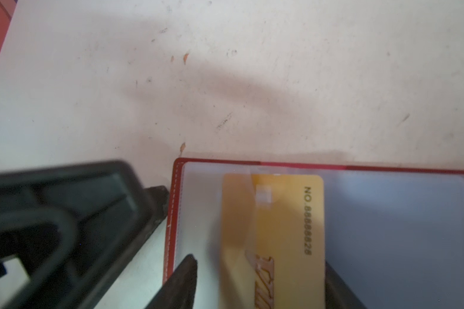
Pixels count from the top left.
In a pixel editor, which arrow, right or left, would you hold to drag a marker placed on the sleeve at (199, 214) over to the gold card at (287, 220)? Answer: right
If they were exactly equal in size, which would fill more of the frame: the sleeve at (199, 214) or the gold card at (287, 220)? Answer: the gold card
If you tore the picture into two strips with a vertical tear separating the gold card at (287, 220) from the sleeve at (199, 214), which strip would the sleeve at (199, 214) be on, the left or right strip? Answer: left
